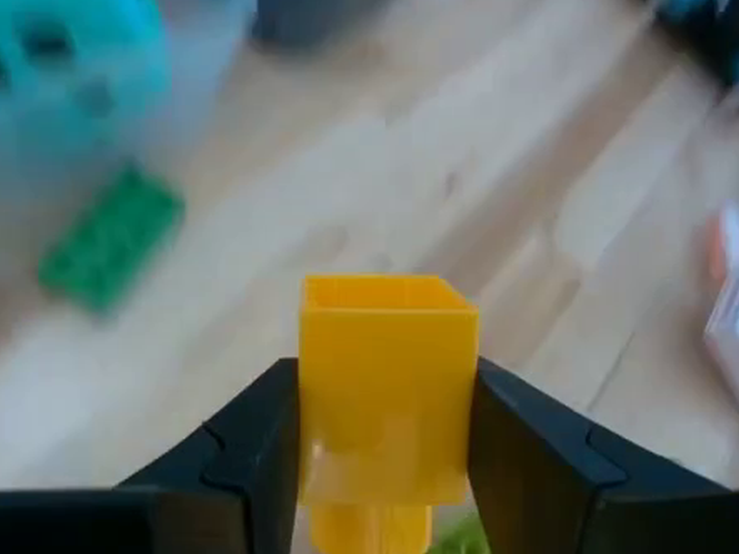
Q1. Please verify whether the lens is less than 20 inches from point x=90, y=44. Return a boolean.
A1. true

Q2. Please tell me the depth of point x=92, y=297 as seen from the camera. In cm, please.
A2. 21.6 centimetres

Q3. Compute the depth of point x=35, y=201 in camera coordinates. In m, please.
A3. 0.231 metres

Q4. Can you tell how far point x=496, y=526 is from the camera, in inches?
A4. 3.3 inches

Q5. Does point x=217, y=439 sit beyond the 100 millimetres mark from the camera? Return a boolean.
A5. false

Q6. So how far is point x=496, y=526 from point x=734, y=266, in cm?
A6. 35.9 centimetres

